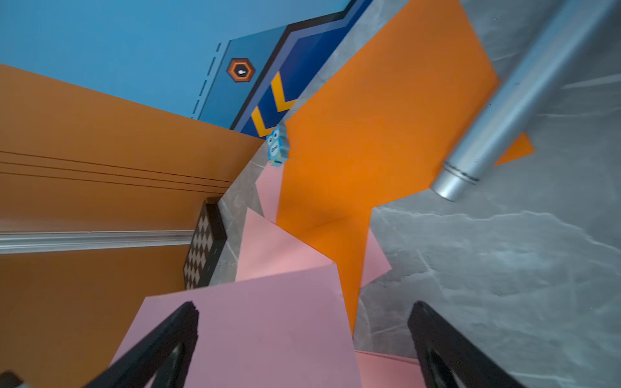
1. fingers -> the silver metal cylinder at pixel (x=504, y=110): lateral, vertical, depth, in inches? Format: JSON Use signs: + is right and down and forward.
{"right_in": 5.9, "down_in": -2.5, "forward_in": 4.4}
